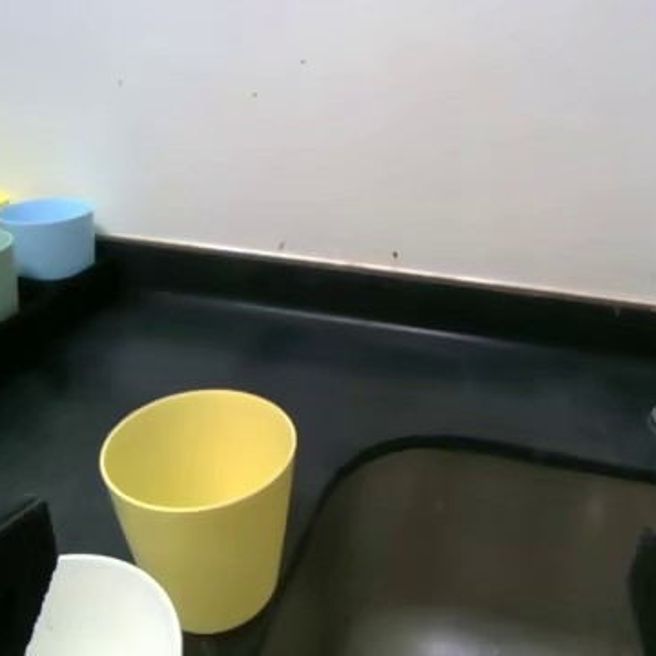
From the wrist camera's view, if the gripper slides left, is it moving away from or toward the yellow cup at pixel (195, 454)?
Toward.
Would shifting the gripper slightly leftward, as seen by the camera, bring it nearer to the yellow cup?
Yes.
